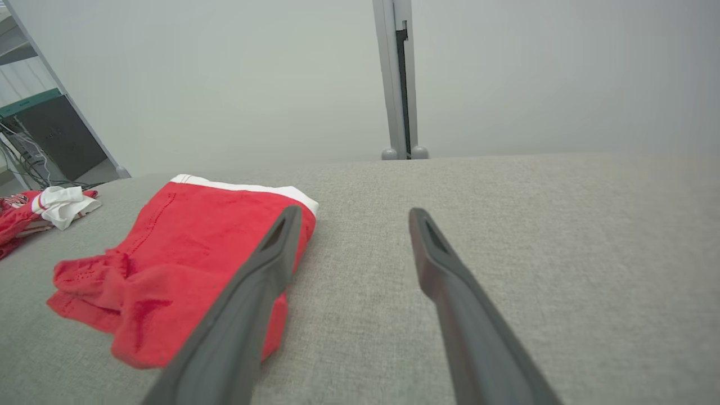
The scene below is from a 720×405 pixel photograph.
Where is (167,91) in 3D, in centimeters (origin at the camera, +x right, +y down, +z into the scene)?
(-50.7, -28.7, 71.8)

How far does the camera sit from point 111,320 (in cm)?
16.1

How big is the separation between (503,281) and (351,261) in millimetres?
111

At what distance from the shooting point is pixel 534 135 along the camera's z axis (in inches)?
22.15

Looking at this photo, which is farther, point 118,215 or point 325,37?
point 325,37

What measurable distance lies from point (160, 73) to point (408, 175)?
2.418ft

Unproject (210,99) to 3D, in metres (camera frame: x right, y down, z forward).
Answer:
(-0.378, -0.258, 0.698)

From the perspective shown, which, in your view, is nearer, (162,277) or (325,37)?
(162,277)

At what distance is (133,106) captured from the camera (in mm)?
777

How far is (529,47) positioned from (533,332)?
51.7cm

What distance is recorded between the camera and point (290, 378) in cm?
15.8

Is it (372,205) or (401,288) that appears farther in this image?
(372,205)

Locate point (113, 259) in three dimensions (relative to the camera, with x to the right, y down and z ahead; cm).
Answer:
(-17.9, 4.4, 19.6)

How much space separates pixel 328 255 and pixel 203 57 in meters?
0.65

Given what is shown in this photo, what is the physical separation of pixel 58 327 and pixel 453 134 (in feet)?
2.16

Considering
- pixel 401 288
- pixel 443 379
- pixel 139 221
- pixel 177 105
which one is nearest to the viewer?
pixel 443 379

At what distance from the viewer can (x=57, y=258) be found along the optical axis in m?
0.31

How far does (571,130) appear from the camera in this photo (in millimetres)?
537

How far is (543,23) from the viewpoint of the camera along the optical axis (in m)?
0.46

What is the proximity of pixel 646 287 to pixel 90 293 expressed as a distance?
13.69 inches

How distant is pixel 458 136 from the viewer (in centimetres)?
61.0

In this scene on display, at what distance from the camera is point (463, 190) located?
0.28 meters

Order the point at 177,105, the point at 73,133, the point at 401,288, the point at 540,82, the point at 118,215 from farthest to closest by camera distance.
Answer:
1. the point at 73,133
2. the point at 177,105
3. the point at 540,82
4. the point at 118,215
5. the point at 401,288
